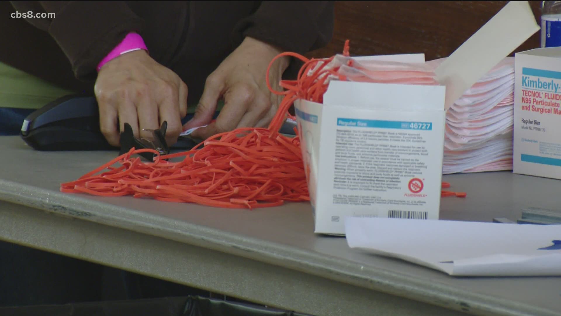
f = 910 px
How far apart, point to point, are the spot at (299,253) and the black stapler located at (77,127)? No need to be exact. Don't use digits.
fifty-six centimetres
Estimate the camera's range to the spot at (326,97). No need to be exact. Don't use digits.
ninety centimetres
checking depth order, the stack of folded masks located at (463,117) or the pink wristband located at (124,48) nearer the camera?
the stack of folded masks
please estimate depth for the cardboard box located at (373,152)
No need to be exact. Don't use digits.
ninety-one centimetres
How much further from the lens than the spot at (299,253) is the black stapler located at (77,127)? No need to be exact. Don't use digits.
forty-five centimetres
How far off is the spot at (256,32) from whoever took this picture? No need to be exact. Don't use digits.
one hundred fifty-one centimetres
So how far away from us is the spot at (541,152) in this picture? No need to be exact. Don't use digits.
one hundred twenty centimetres
